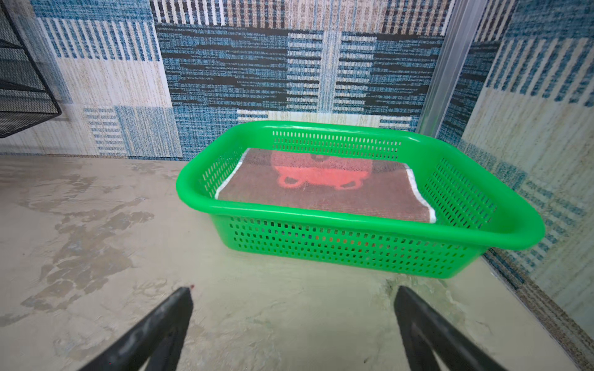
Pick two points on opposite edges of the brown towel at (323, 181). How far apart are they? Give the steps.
Real size ≈ 25.7 cm
Endpoints: (232, 172), (419, 192)
Size in the image = √((419 − 232)² + (192 − 172)²) = 188 px
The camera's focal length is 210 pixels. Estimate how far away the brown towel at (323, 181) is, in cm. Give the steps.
Depth = focal length × real size / size in the image = 210 × 25.7 / 188 = 28.7 cm
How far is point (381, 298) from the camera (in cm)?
23.0
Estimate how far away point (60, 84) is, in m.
0.439
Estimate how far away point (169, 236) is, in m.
0.290
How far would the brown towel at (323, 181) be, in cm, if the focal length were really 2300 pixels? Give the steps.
Depth = focal length × real size / size in the image = 2300 × 25.7 / 188 = 314.4 cm
